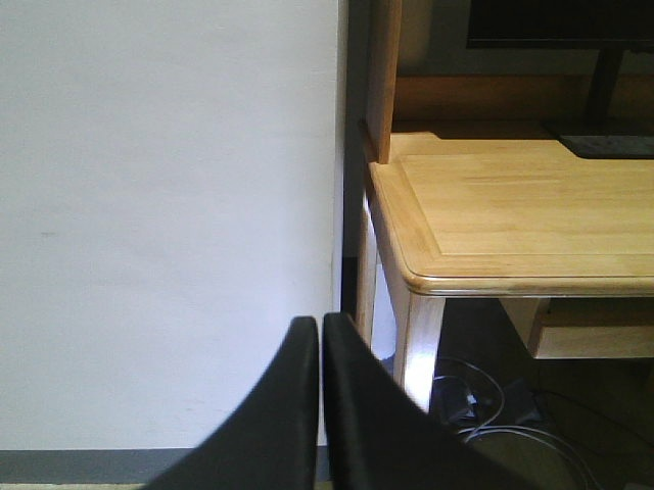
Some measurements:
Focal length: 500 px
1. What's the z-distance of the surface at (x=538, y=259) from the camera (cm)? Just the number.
52.0
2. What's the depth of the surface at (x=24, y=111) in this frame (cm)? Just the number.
69.7
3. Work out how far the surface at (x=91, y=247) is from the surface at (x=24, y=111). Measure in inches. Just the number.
8.7
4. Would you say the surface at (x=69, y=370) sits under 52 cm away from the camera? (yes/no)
No.
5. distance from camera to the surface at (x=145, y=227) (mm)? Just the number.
787
